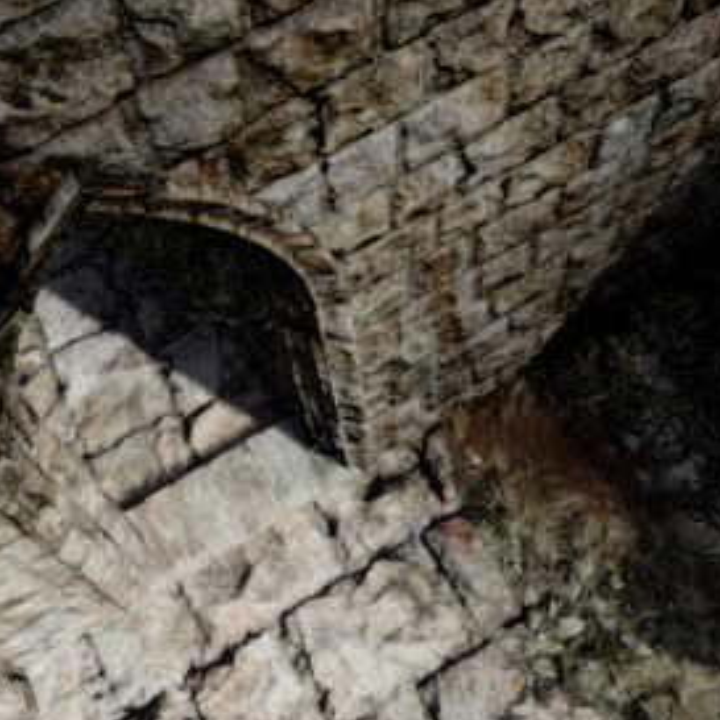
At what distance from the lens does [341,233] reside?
421 cm

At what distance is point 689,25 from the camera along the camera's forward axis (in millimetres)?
4375

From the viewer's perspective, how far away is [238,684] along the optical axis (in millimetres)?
6176

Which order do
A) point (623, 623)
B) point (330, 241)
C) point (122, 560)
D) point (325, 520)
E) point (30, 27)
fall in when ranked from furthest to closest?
point (325, 520)
point (623, 623)
point (122, 560)
point (330, 241)
point (30, 27)

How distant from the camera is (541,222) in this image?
17.3 feet

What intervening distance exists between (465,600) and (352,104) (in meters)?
4.08

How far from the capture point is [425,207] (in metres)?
4.42

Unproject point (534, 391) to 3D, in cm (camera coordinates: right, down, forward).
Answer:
(132, 21, 699)

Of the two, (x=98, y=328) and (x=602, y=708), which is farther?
(x=98, y=328)

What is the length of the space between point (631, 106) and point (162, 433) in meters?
4.41

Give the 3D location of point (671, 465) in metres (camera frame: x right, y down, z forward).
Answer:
(2.18, 0.71, 6.63)

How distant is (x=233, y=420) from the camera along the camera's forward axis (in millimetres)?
7124

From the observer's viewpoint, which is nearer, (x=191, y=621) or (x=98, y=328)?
(x=191, y=621)

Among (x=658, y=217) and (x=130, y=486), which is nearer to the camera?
(x=658, y=217)

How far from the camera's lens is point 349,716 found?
609 cm

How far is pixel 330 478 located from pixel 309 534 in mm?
444

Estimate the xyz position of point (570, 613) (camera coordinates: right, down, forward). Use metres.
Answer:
(1.38, 1.69, 6.30)

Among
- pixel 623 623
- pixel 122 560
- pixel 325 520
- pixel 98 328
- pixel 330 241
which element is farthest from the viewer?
pixel 98 328

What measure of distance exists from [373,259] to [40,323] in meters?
4.40

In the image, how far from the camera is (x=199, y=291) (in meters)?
7.80

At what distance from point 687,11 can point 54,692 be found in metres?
5.95

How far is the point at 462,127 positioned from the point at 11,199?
2169mm

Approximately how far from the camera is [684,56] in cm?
459
